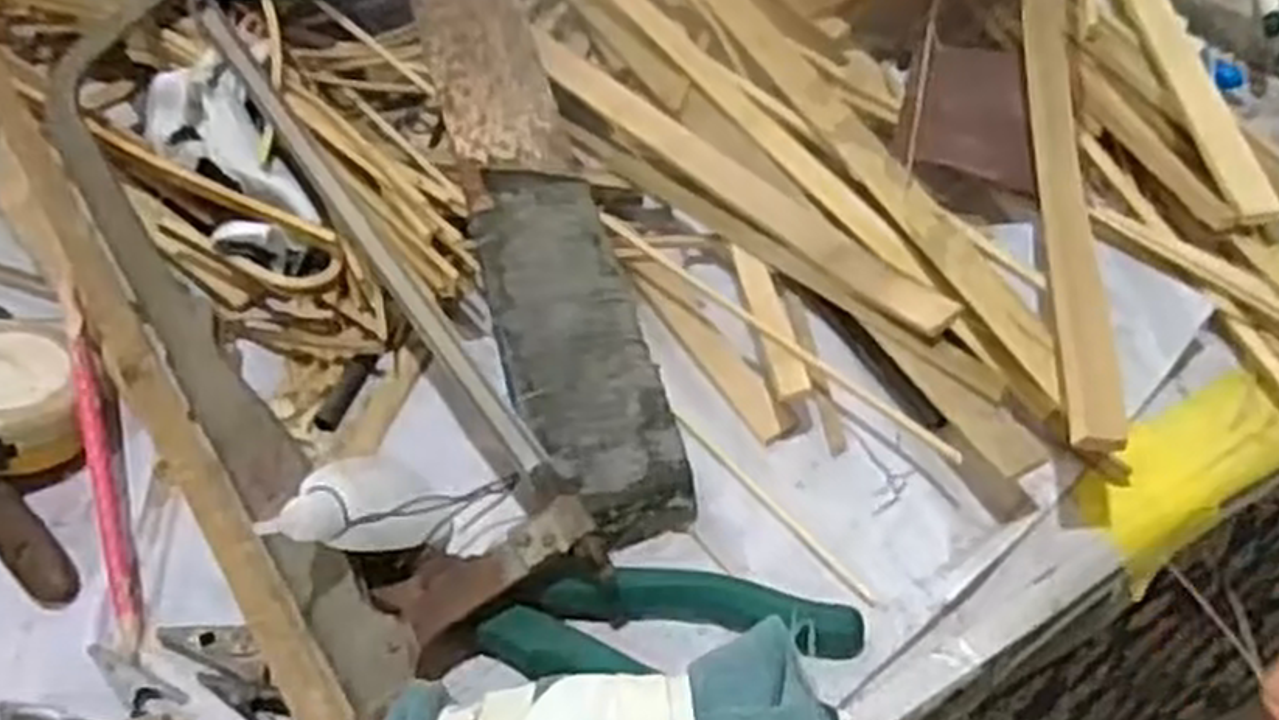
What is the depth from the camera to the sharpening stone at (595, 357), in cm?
48.5
